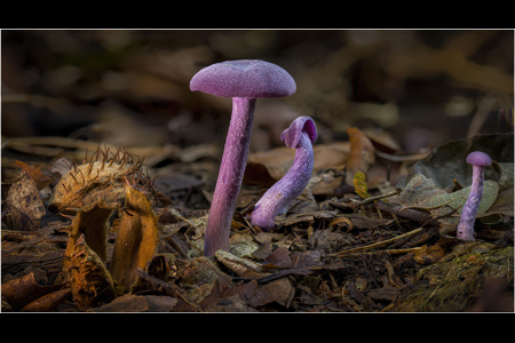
Q: how far between the thin stick at pixel (378, 244) and the dried seed pod at pixel (134, 238)
(A) 10 mm
(B) 33 mm
(C) 18 mm
(D) 62 mm
A: D
Q: Give the depth of the purple mushroom at pixel (238, 133) relative to the camera.
(A) 182 mm
(B) 100 mm
A: A
Q: Looking at this photo, what's the depth of the thin stick at pixel (378, 244)?
(A) 180 mm
(B) 121 mm
A: A
